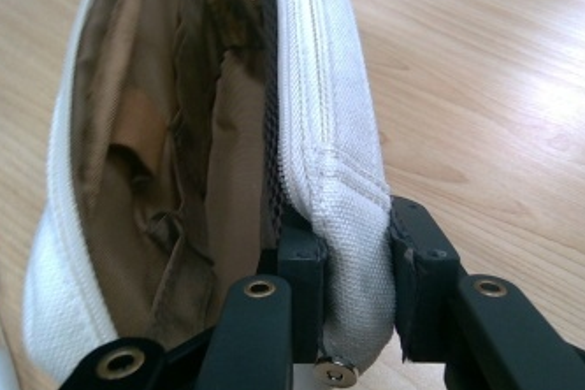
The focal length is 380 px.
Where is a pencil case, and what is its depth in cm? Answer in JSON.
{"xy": [213, 132], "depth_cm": 21.1}
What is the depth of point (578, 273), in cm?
18.8
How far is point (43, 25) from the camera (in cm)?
26.8
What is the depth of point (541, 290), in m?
0.184
